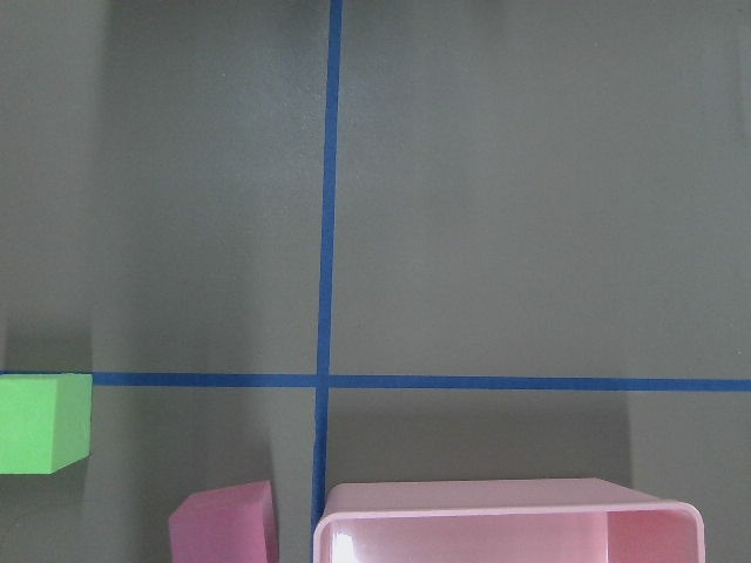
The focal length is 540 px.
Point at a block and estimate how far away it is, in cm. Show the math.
Location: (45, 409)
Edge pixels: (45, 374), (45, 473)
Size in the image = 473 - 374 = 99 px
Real size ~ 6.3 cm
Distance = focal length * real size / size in the image = 540 * 6.3 / 99 = 34.4 cm
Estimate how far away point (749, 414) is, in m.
0.458
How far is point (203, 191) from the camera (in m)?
0.433
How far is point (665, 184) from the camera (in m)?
0.471
